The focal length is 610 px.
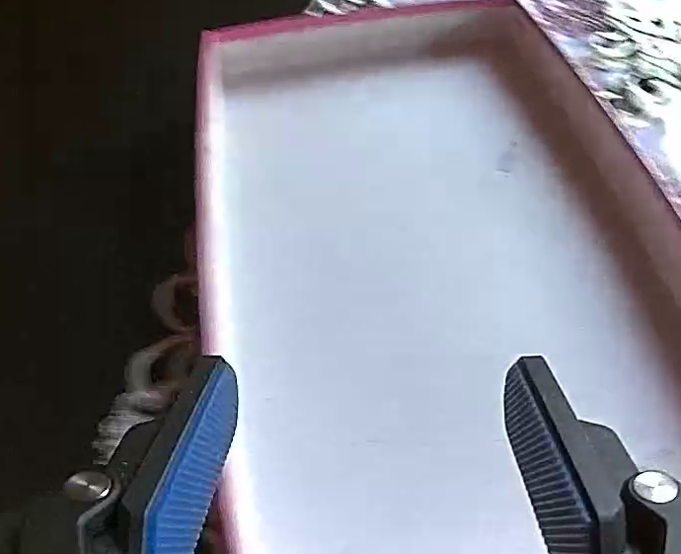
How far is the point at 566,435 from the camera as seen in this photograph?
0.088 meters

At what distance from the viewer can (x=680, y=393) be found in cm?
20.6

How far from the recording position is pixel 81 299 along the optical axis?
0.258m

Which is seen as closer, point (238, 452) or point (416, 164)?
point (238, 452)

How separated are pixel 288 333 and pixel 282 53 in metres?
0.177

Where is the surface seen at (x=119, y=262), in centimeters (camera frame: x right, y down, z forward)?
(-10.2, -0.5, 26.9)

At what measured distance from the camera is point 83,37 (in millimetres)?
395

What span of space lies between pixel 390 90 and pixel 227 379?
0.807ft

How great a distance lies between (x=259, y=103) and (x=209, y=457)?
10.11 inches

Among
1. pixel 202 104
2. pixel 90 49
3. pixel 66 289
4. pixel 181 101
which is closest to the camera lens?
pixel 66 289

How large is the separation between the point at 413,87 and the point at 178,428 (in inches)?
10.69

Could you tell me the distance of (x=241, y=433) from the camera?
0.215 metres

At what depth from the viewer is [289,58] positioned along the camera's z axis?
333 mm

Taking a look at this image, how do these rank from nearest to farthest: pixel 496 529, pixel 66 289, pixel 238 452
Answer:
1. pixel 496 529
2. pixel 238 452
3. pixel 66 289

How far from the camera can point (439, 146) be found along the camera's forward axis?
0.294 m

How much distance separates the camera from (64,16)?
16.56 inches

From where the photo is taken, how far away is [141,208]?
0.287m

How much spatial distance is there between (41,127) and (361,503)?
28.7cm

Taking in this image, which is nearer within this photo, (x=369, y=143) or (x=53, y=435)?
(x=53, y=435)

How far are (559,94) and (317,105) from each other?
13.1 centimetres

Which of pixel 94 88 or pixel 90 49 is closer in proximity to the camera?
pixel 94 88

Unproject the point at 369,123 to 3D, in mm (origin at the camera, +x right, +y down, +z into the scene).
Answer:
(15, -79, 307)

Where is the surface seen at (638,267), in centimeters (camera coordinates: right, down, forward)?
(12.9, -0.2, 24.2)
